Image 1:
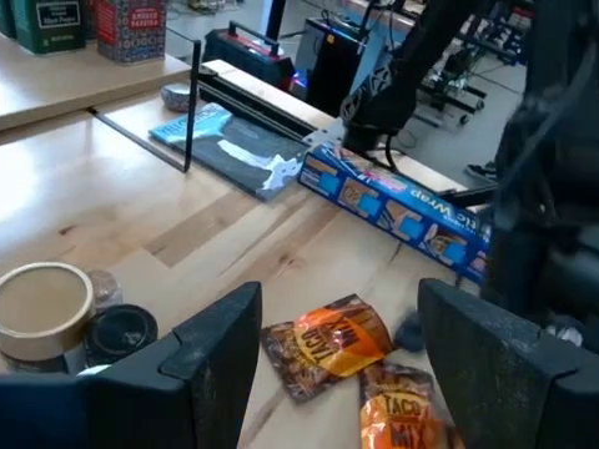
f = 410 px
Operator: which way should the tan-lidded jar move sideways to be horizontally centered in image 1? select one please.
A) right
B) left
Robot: A
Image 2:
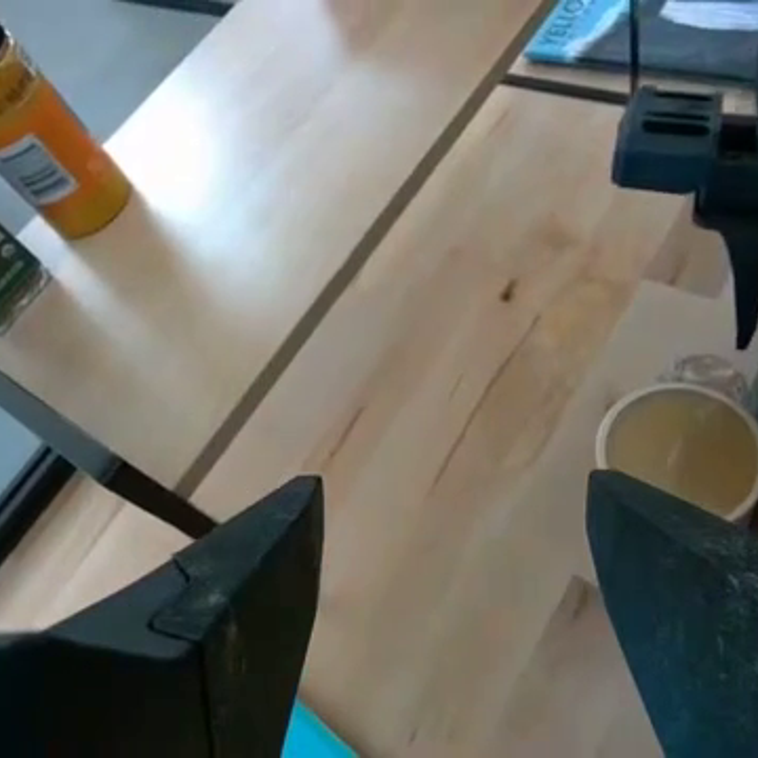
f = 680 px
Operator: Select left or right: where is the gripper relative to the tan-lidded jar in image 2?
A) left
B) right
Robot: A
